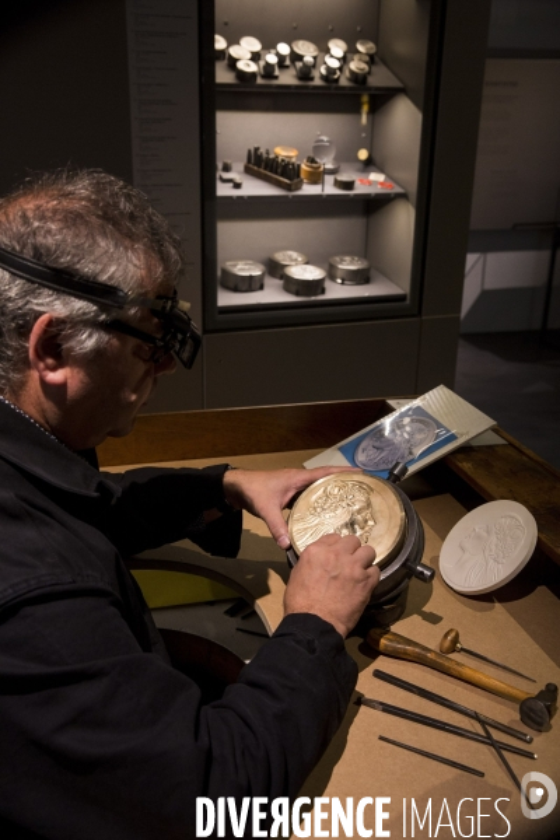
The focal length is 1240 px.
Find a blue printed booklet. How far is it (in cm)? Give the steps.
Position in the image: (409, 434)
Opposite edges: (308, 468), (480, 412)
Size in the image = sqrt((480 - 308)^2 + (468 - 412)^2) = 181 px
True size: about 26.8 cm
Distance = focal length * true size / size in the image = 1240 * 26.8 / 181 = 183.6 cm
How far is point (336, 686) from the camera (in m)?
1.323
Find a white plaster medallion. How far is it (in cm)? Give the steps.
Position in the image: (487, 548)
Opposite edges: (447, 583), (528, 511)
Size in the image = sqrt((528 - 447)^2 + (583 - 511)^2) = 108 px
True size: about 14.1 cm
Distance = focal length * true size / size in the image = 1240 * 14.1 / 108 = 161.9 cm
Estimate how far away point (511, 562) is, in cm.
156.4
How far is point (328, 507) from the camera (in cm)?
158.4
